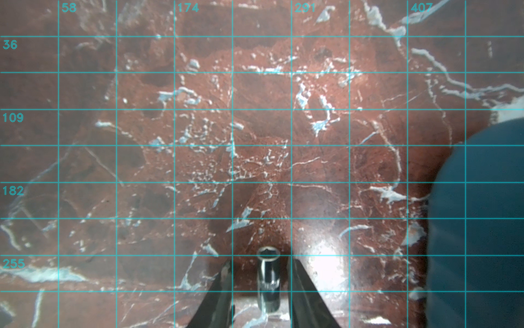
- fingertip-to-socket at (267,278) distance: 0.9cm
